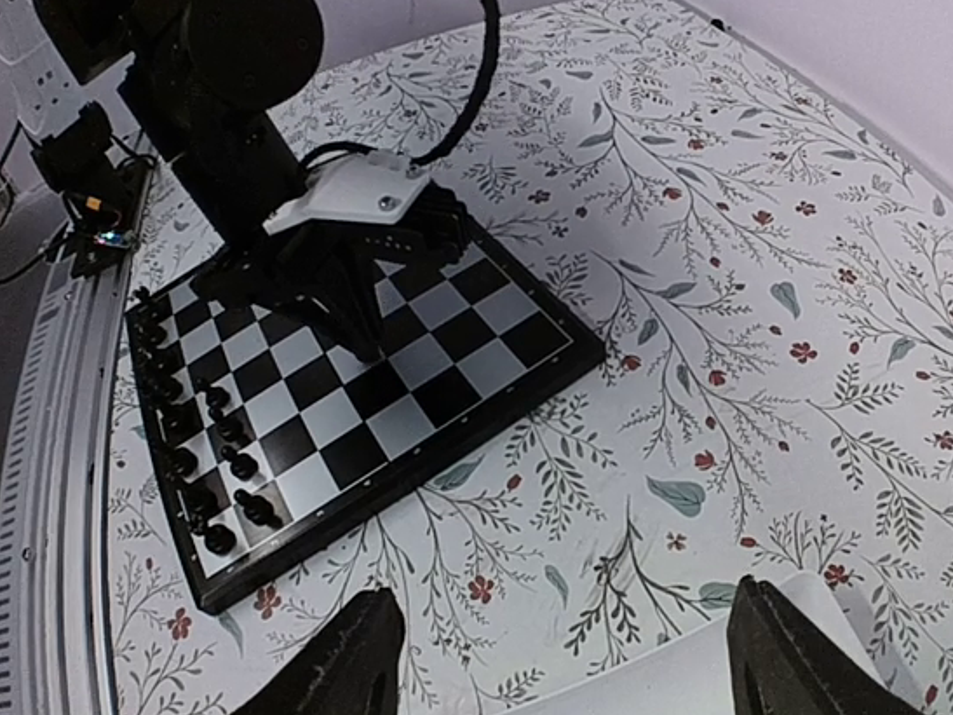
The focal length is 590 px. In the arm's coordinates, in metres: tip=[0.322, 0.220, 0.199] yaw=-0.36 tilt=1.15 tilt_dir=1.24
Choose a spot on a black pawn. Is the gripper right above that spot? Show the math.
Black pawn: pixel (260, 513)
Going straight down, the gripper lands at: (590, 691)
Gap right in the image ≈ -0.176 m
Gap up in the image ≈ 0.084 m
Image right, in the arm's axes = (cos(yaw), sin(yaw)) = (cos(-0.36), sin(-0.36)) = (0.936, -0.352)
Image up, in the arm's axes = (-sin(yaw), cos(yaw)) = (0.352, 0.936)
Move = gap right * image right + gap up * image up = -0.176 * (0.936, -0.352) + 0.084 * (0.352, 0.936) = (-0.135, 0.141) m
Goal = tip + move = (0.322, 0.220) + (-0.135, 0.141) = (0.187, 0.361) m
Distance to move = sqrt((-0.135)^2 + 0.141^2) = 0.195 m
Lined up (within 0.02 m)? 0.195 >= 0.02, so no
